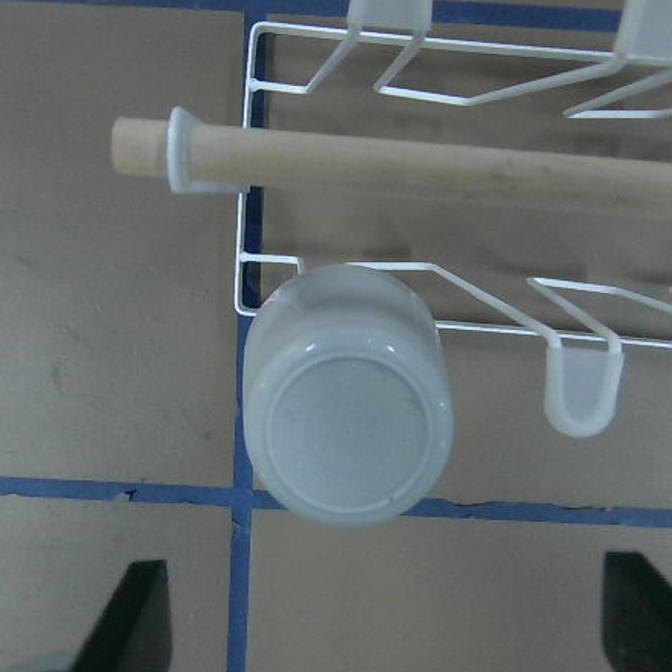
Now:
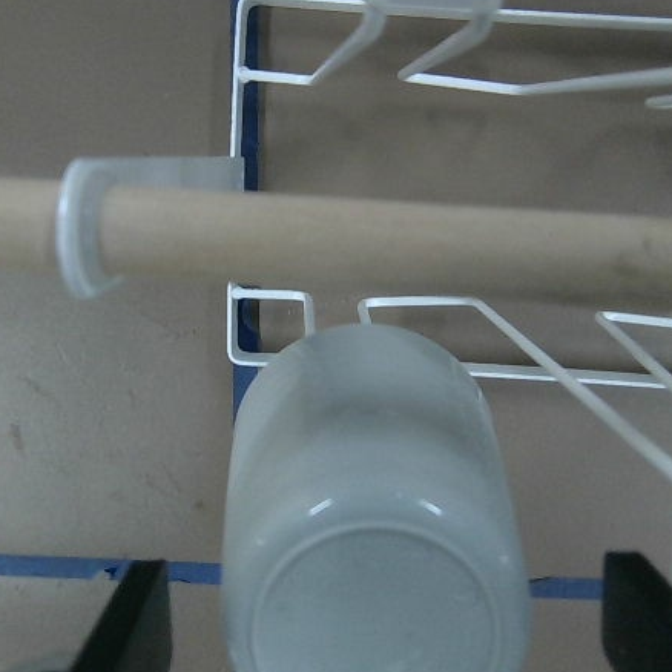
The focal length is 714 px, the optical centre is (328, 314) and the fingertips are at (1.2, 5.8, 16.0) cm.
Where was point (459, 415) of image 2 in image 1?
[411, 312]
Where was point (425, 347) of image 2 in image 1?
[388, 279]
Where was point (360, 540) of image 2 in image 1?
[339, 366]
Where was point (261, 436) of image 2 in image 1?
[270, 321]
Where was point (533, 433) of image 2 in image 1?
[481, 376]
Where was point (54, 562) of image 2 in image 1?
[82, 485]
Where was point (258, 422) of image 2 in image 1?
[268, 317]
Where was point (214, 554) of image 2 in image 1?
[216, 478]
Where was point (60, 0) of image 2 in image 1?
[110, 24]
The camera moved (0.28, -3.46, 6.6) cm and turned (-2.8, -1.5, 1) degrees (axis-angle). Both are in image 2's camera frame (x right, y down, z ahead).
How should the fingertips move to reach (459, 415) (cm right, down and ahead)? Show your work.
In image 1: (411, 312)
Lens distortion: small
Without the rotation = (411, 312) rotated by (2.8, 1.5, -1) degrees = (430, 275)
Shift in y = 275 - 415 = -140 px
Pixels from centre = 275 - 314 = -39 px
Depth = (focal length * move down - pixels from centre * move ahead) / shift = (714 * (-3.46) - (-39) * 6.6) / (-140) = (-2470.44 - (-257.4)) / (-140) = -2213.04 / (-140) = 15.8 cm
Right of the camera = (x - centre x) * depth / focal length = (459 - 328) * 15.8 / 714 = 2.9 cm
Down from the camera = (y - centre y) * depth / focal length = (415 - 314) * 15.8 / 714 = 2.2 cm
Offset = (right, down, depth) - fingertips = (2.9, 2.2, 15.8) - (1.2, 5.8, 16.0) = (1.7, -3.6, -0.2) cm
Between the fingers? no
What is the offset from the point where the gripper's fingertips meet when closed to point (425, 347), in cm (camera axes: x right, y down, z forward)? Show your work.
In image 1: (388, 279)
Lens distortion: small
Without the rotation = (388, 279) rotated by (2.8, 1.5, -1) degrees = (406, 243)
Shift in y = 243 - 347 = -104 px
Pixels from centre = 243 - 314 = -71 px
Depth = (focal length * move down - pixels from centre * move ahead) / shift = (714 * (-3.46) - (-71) * 6.6) / (-104) = (-2470.44 - (-468.6)) / (-104) = -2001.84 / (-104) = 19.2 cm
Right of the camera = (x - centre x) * depth / focal length = (425 - 328) * 19.2 / 714 = 2.6 cm
Down from the camera = (y - centre y) * depth / focal length = (347 - 314) * 19.2 / 714 = 0.9 cm
Offset = (right, down, depth) - fingertips = (2.6, 0.9, 19.2) - (1.2, 5.8, 16.0) = (1.4, -4.9, 3.2) cm
Between the fingers? no
